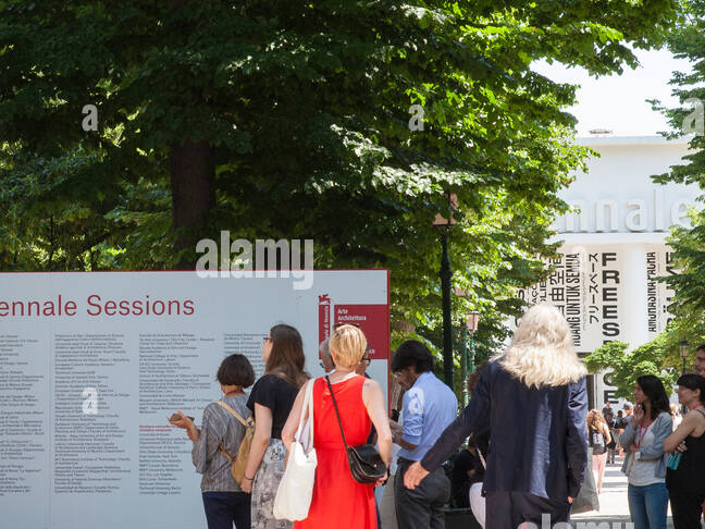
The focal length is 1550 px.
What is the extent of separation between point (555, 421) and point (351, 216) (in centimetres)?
780

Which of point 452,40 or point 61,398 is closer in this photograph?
point 61,398

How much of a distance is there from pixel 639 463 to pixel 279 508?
5250mm

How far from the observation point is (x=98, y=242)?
89.5 ft

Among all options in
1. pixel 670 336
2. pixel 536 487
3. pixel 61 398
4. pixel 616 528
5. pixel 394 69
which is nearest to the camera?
pixel 536 487

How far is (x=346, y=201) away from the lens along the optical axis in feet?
54.0

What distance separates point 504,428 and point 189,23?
8.33 m

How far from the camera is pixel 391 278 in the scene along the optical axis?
21.3 meters

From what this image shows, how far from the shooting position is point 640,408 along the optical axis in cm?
1372

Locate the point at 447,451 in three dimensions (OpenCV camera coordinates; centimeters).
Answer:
(55, 107, 895)

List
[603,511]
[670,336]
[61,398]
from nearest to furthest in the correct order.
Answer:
[61,398] < [603,511] < [670,336]

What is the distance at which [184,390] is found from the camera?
1387 cm

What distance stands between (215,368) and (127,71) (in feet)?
14.7

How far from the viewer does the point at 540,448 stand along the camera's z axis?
348 inches

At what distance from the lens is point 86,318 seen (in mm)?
13876

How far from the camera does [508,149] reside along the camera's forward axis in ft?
72.8

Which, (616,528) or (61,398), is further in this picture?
(616,528)

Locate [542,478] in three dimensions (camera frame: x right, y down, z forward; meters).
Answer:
(1.07, 1.21, 8.84)

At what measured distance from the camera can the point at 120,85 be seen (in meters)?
17.7

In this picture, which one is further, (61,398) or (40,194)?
(40,194)

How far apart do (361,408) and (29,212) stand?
30.9 feet

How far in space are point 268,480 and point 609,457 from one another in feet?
177

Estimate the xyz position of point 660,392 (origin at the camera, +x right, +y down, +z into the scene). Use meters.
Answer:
(2.68, 1.11, 13.67)
